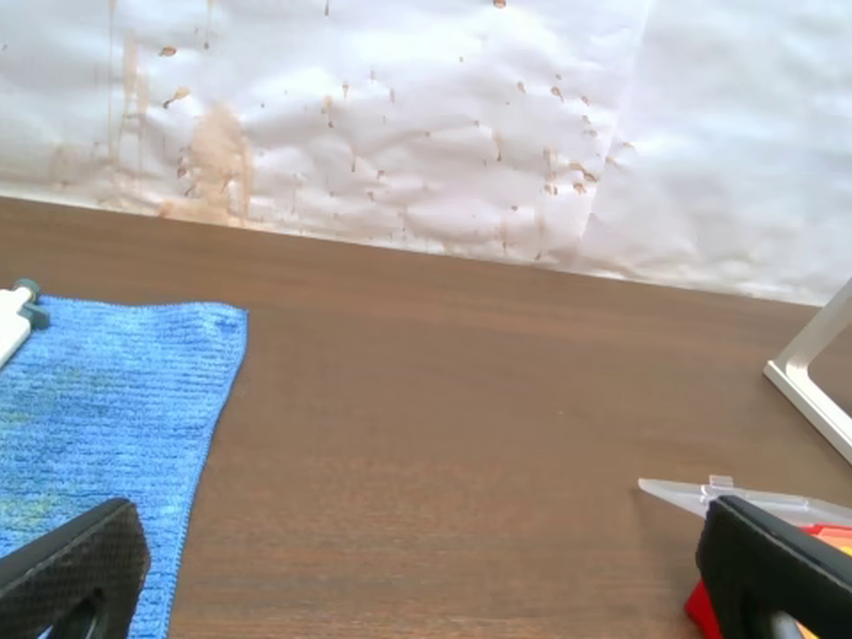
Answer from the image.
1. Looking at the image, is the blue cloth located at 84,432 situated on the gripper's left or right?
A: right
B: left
B
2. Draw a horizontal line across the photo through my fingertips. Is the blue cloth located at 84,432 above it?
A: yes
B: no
A
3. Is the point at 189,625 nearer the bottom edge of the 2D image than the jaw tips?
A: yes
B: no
A
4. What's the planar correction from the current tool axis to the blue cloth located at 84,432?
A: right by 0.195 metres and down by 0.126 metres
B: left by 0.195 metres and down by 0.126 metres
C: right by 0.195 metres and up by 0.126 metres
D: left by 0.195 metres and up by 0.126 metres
B
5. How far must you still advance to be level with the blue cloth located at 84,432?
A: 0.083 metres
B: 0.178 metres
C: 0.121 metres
B
